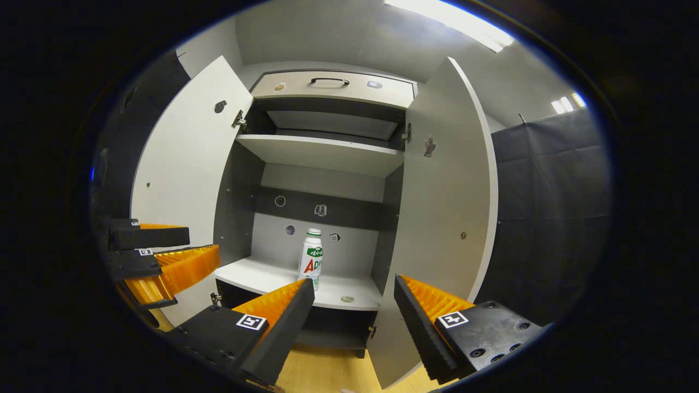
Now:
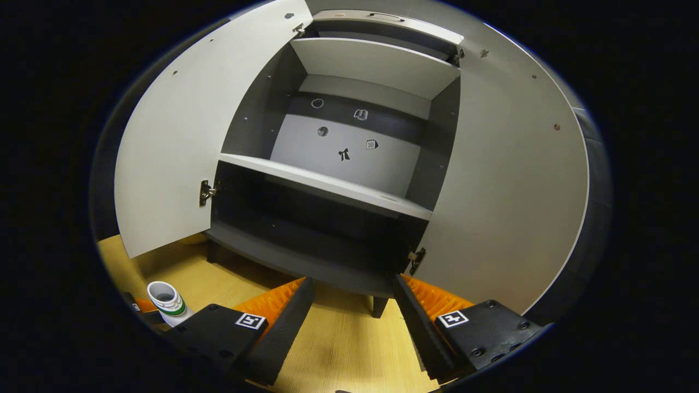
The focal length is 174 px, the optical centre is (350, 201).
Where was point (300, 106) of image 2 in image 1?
[265, 204]
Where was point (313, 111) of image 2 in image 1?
[278, 209]
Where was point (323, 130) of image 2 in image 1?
[290, 228]
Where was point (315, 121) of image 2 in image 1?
[282, 220]
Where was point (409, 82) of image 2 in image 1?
[360, 168]
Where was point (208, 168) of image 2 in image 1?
[210, 285]
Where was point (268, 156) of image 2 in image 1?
[249, 255]
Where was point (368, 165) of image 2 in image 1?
[333, 258]
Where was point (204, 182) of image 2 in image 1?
[212, 294]
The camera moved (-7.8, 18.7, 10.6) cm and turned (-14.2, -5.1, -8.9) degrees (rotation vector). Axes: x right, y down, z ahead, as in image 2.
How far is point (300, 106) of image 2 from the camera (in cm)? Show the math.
Same point in image 1: (265, 204)
Lens distortion: too large to triangulate
Estimated depth ≈ 49.8 cm
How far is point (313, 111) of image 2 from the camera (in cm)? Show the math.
Same point in image 1: (278, 209)
Lens distortion: too large to triangulate
Estimated depth ≈ 49.9 cm
